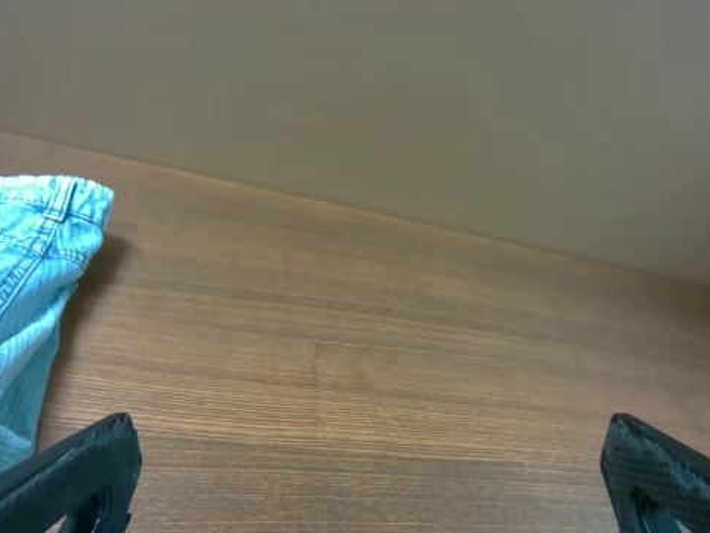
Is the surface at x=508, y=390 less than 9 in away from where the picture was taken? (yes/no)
No.
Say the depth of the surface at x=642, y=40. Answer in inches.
Looks like 21.6 in.
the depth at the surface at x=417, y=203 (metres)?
Depth: 0.645 m.
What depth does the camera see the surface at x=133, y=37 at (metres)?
Its depth is about 0.504 m.
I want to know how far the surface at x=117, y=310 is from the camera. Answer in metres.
Looks like 0.354 m.
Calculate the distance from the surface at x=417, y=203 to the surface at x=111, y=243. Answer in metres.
My estimate is 0.375 m.
